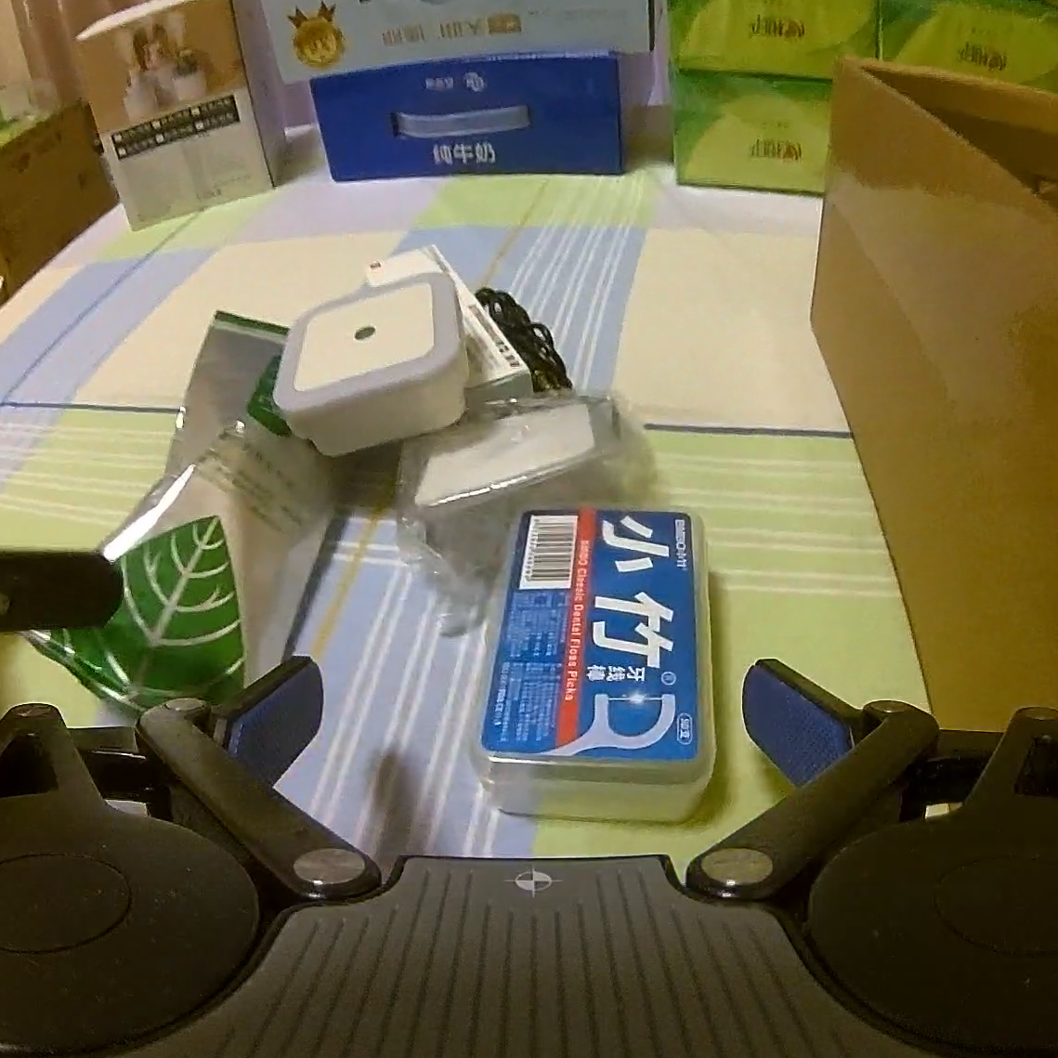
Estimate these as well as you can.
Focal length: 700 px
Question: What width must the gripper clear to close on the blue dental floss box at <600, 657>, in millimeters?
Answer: 52 millimeters.

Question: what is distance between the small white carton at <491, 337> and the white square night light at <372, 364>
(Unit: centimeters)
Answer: 6 centimeters.

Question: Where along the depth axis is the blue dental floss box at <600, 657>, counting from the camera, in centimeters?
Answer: 16 centimeters.

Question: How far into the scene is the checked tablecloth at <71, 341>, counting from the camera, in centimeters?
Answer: 37 centimeters.

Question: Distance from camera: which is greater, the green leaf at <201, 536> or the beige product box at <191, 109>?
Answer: The beige product box.

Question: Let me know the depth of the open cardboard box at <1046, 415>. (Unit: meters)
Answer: 0.11 meters.

